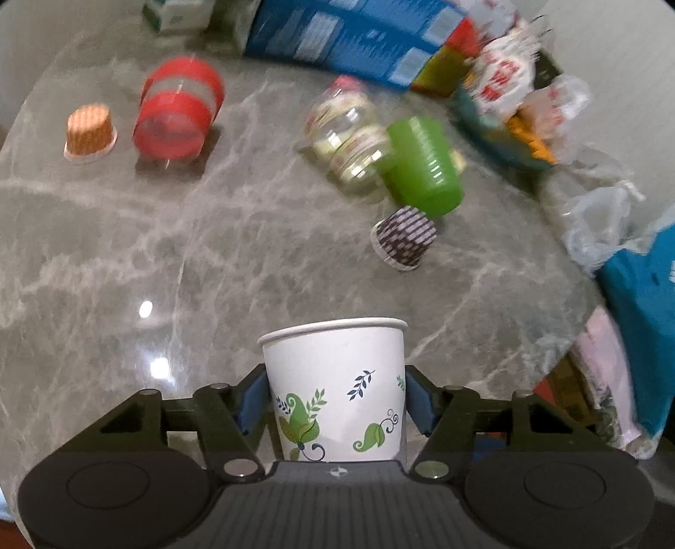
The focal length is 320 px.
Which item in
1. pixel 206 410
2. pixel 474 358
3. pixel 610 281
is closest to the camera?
pixel 206 410

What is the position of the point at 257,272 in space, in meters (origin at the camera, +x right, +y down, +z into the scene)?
(-0.051, -0.002, 0.205)

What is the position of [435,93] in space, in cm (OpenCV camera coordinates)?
(20.6, -38.7, 58.7)

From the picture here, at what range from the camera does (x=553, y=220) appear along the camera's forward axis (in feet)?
1.61

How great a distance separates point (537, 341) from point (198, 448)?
0.34 meters

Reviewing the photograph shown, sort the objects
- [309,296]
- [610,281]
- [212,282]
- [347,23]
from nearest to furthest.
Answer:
1. [212,282]
2. [309,296]
3. [347,23]
4. [610,281]

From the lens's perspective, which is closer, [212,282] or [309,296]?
[212,282]

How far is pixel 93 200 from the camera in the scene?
177 millimetres

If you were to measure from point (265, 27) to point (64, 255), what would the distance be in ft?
1.24

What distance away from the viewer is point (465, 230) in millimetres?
343

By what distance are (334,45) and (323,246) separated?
1.192ft

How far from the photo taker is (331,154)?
10.51 inches

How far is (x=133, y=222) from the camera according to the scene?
0.603 feet

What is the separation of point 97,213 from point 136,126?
6.6cm

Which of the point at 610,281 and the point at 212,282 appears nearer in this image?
the point at 212,282

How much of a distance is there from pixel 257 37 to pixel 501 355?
1.586 feet

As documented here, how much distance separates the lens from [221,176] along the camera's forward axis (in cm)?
23.6

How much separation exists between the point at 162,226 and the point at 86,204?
65mm

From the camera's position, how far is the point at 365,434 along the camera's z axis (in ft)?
0.37

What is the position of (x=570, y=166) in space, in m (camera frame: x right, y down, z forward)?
(0.463, -0.226, 0.499)

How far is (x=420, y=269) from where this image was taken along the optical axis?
273 mm

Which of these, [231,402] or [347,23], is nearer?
[231,402]

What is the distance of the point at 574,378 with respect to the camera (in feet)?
1.73
